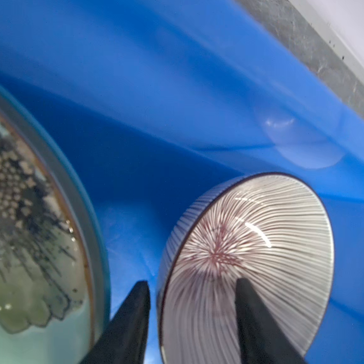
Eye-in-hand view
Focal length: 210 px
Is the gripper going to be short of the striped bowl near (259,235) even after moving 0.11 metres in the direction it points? Nope
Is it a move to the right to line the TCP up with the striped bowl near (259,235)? Yep
